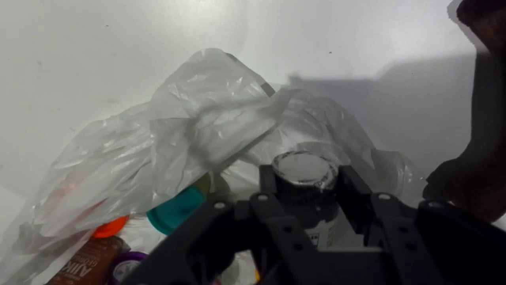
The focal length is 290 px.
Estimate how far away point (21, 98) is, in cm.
26.7
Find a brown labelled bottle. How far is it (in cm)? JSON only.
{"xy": [88, 259], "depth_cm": 27.0}
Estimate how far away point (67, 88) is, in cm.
26.2
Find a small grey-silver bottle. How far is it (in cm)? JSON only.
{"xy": [304, 168], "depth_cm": 17.0}
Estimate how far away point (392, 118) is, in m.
0.258
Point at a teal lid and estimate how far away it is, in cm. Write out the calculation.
Pixel: (176, 210)
Edges: (153, 227), (199, 189)
Apparent size = √((199 − 153)² + (227 − 189)²) = 60 px
Actual size ≈ 5.0 cm
Depth = focal length × actual size ÷ apparent size = 290 × 5.0 ÷ 60 = 24.2 cm
